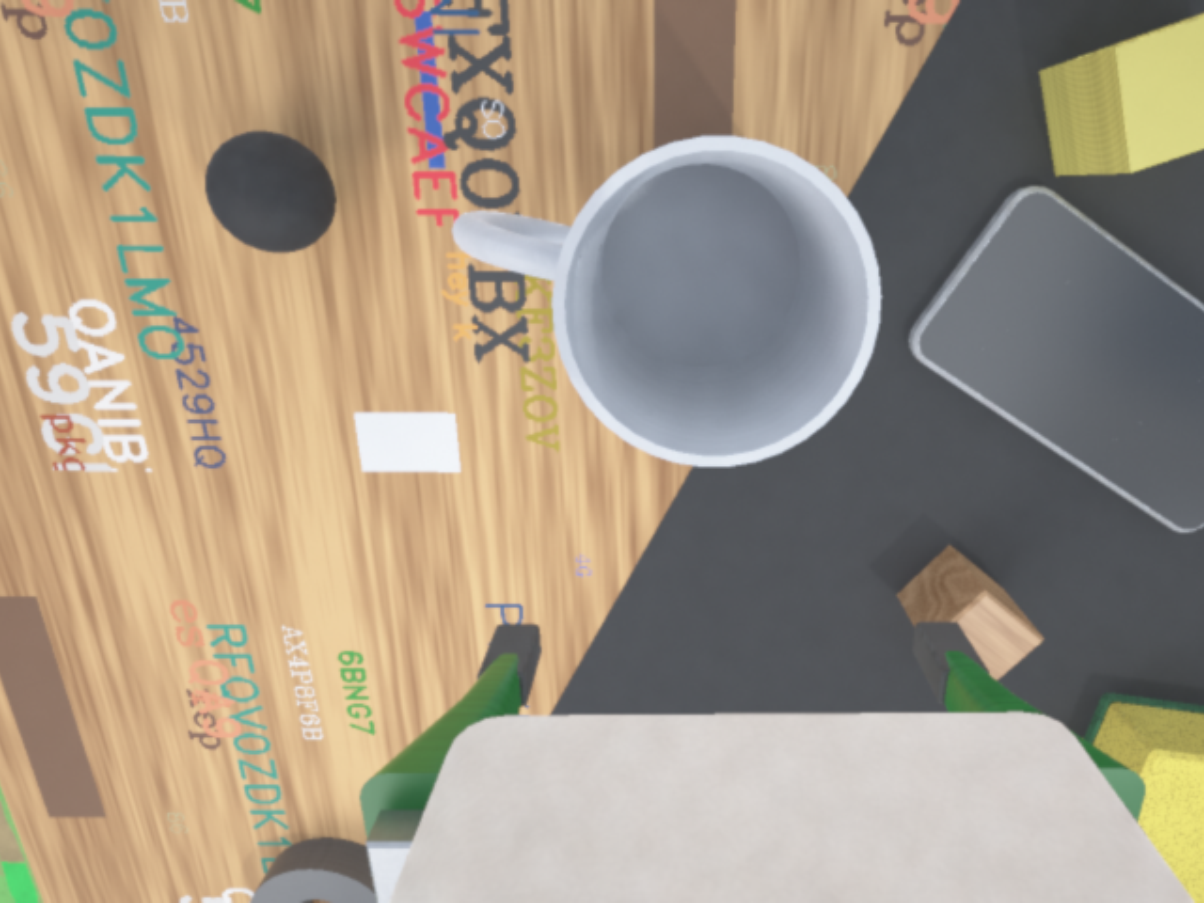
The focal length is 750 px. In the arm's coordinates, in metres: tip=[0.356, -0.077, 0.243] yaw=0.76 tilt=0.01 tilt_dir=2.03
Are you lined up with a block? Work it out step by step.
Block: at (971, 606)
Where the gripper would land: (698, 402)
Offset right in the image ≈ 0.105 m
Offset up in the image ≈ -0.071 m
Image right, in the arm's axes = (cos(yaw), sin(yaw)) = (cos(0.76), sin(0.76)) = (0.725, 0.689)
Image up, in the arm's axes = (-sin(yaw), cos(yaw)) = (-0.689, 0.725)
Move = offset right × image right + offset up × image up = 0.105 × (0.725, 0.689) + (-0.071) × (-0.689, 0.725) = (0.125, 0.021) m
Goal = tip + move = (0.356, -0.077) + (0.125, 0.021) = (0.481, -0.056) m
Distance to move = √(0.125² + 0.021²) = 0.127 m
Lined up (within 0.02 m)? 0.127 ≥ 0.02, so no
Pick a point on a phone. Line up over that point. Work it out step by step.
Phone: at (1108, 362)
Where the gripper would land: (698, 402)
Offset right in the image ≈ 0.159 m
Offset up in the image ≈ 0.018 m
Image right, in the arm's axes = (cos(yaw), sin(yaw)) = (cos(0.76), sin(0.76)) = (0.725, 0.689)
Image up, in the arm's axes = (-sin(yaw), cos(yaw)) = (-0.689, 0.725)
Move = offset right × image right + offset up × image up = 0.159 × (0.725, 0.689) + 0.018 × (-0.689, 0.725) = (0.103, 0.123) m
Goal = tip + move = (0.356, -0.077) + (0.103, 0.123) = (0.459, 0.046) m
Distance to move = √(0.103² + 0.123²) = 0.160 m
Lined up before moving (within 0.02 m)? 0.160 ≥ 0.02, so no
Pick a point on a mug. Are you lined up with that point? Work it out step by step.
Mug: at (704, 298)
Where the gripper would land: (698, 402)
Offset right in the image ≈ 0.002 m
Offset up in the image ≈ 0.042 m
Image right, in the arm's axes = (cos(yaw), sin(yaw)) = (cos(0.76), sin(0.76)) = (0.725, 0.689)
Image up, in the arm's axes = (-sin(yaw), cos(yaw)) = (-0.689, 0.725)
Move = offset right × image right + offset up × image up = 0.002 × (0.725, 0.689) + 0.042 × (-0.689, 0.725) = (-0.027, 0.032) m
Goal = tip + move = (0.356, -0.077) + (-0.027, 0.032) = (0.329, -0.045) m
Distance to move = √((-0.027)² + 0.032²) = 0.042 m
Lined up (within 0.02 m)? 0.042 ≥ 0.02, so no
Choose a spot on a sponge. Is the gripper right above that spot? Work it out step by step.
Sponge: at (1186, 779)
Where the gripper would land: (698, 402)
Offset right in the image ≈ 0.208 m
Offset up in the image ≈ -0.156 m
Image right, in the arm's axes = (cos(yaw), sin(yaw)) = (cos(0.76), sin(0.76)) = (0.725, 0.689)
Image up, in the arm's axes = (-sin(yaw), cos(yaw)) = (-0.689, 0.725)
Move = offset right × image right + offset up × image up = 0.208 × (0.725, 0.689) + (-0.156) × (-0.689, 0.725) = (0.258, 0.030) m
Goal = tip + move = (0.356, -0.077) + (0.258, 0.030) = (0.614, -0.047) m
Distance to move = √(0.258² + 0.030²) = 0.260 m
Lined up (within 0.02 m)? 0.260 ≥ 0.02, so no
